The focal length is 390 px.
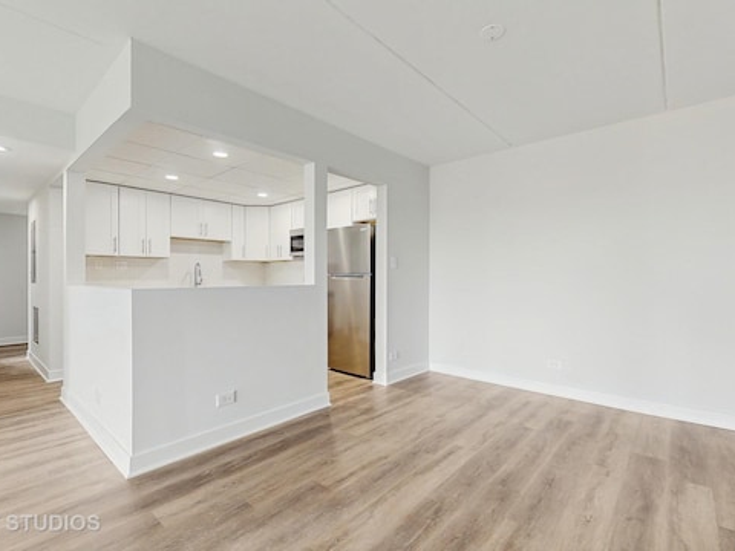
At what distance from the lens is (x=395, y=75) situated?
2.71 metres

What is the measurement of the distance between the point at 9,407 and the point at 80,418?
0.96 metres

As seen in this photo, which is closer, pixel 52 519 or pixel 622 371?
pixel 52 519

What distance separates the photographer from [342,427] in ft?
10.0

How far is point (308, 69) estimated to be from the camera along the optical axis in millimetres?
2614

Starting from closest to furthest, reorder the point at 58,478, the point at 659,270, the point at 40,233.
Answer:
the point at 58,478, the point at 659,270, the point at 40,233

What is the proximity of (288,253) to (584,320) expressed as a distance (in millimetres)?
3961

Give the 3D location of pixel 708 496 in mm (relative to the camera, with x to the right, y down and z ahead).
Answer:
(1828, 1186, 2095)

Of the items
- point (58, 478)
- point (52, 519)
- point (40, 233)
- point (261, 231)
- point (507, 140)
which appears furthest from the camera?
point (261, 231)

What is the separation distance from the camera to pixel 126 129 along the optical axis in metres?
2.66

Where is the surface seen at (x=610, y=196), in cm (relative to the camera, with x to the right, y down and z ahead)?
(220, -71, 355)

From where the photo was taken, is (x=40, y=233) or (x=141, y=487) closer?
(x=141, y=487)

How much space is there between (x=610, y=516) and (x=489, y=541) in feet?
2.23

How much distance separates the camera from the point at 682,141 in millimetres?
3178

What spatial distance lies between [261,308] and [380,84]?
6.12ft

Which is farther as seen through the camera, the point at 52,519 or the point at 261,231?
the point at 261,231

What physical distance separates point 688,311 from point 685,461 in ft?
4.08

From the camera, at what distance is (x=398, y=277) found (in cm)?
445

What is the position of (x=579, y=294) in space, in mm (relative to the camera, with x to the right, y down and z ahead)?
(2015, 181, 3724)

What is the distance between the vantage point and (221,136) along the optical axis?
110 inches

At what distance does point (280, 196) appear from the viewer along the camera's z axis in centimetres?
548

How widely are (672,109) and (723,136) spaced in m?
0.42

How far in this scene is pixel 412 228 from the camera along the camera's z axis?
15.2 ft
